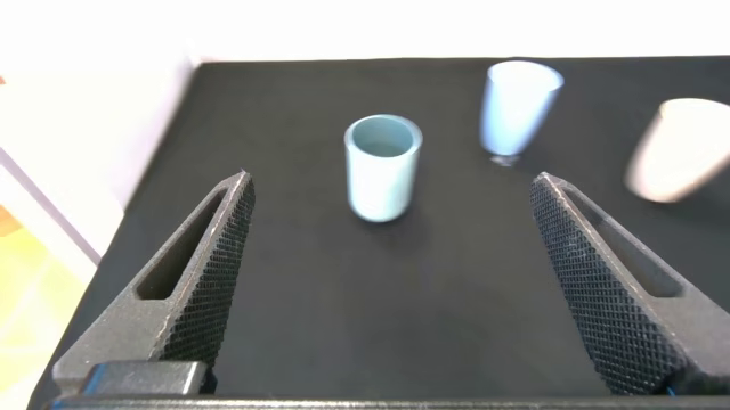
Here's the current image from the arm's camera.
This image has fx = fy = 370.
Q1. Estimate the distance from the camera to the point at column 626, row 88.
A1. 0.644 meters

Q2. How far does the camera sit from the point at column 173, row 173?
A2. 0.487 meters

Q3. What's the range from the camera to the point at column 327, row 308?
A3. 0.347 meters

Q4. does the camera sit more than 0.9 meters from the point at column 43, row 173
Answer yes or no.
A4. no

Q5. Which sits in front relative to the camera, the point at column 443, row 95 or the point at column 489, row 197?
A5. the point at column 489, row 197

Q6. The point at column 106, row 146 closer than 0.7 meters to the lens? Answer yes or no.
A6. yes

